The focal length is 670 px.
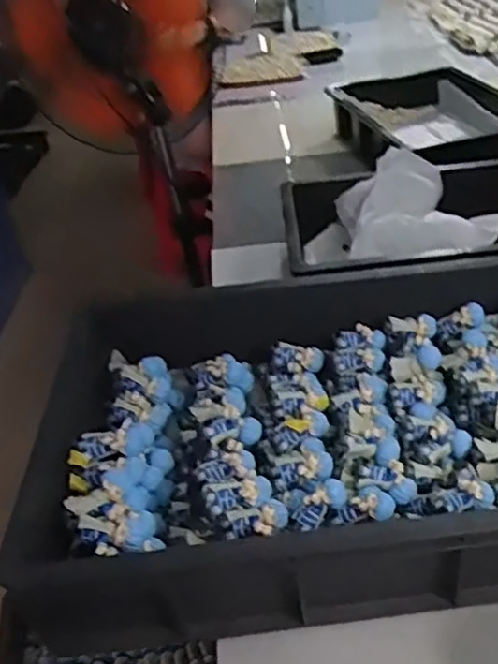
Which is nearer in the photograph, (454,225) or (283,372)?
(283,372)

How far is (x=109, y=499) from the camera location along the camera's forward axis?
592mm

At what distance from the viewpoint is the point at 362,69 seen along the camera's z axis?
89.15 inches

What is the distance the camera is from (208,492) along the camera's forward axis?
572 millimetres

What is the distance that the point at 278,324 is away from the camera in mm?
829

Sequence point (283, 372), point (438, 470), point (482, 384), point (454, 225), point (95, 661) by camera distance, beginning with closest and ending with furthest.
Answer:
point (438, 470) < point (482, 384) < point (283, 372) < point (454, 225) < point (95, 661)

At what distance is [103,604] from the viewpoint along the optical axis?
0.539 m

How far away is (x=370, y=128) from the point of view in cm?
139.0

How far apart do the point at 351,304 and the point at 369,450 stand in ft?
0.737

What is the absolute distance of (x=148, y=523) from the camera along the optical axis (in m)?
0.606

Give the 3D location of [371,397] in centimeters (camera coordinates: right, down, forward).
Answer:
(13.3, 7.3, 70.8)

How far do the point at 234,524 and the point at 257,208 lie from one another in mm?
928

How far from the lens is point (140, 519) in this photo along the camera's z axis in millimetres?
600

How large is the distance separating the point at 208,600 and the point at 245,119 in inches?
60.33

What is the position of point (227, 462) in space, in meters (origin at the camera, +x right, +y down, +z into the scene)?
(-0.018, 0.125, 0.628)

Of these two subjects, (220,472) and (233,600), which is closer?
(233,600)

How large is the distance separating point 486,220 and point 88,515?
683 millimetres

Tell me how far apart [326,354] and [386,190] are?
42.5 cm

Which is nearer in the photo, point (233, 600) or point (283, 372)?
point (233, 600)

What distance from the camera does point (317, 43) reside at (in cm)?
220.2

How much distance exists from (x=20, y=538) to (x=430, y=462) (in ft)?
1.217

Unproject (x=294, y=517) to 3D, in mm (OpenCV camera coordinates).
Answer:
(41, 169, 585)

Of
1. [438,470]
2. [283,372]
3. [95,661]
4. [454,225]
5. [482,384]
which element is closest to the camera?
[438,470]
